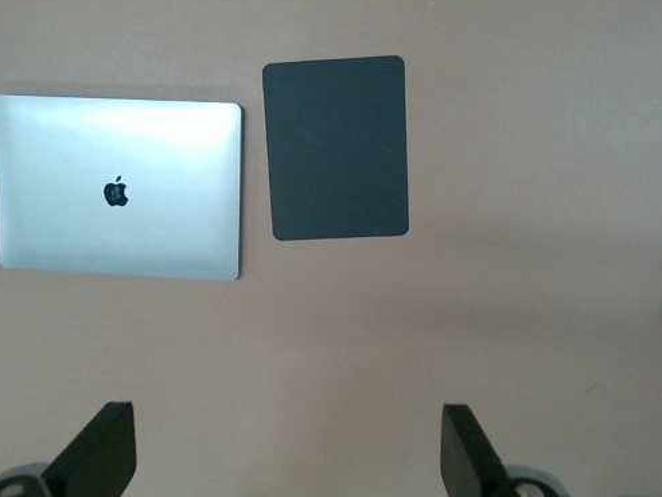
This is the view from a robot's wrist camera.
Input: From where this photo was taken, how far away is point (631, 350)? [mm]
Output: Approximately 652 mm.
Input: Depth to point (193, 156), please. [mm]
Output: About 609 mm from the camera.
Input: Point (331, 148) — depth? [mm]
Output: 612 mm.
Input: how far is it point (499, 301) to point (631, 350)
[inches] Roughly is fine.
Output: Straight line: 7 in.
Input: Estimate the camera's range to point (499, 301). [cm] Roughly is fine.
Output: Around 64 cm.
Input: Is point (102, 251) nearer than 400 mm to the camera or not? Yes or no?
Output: no
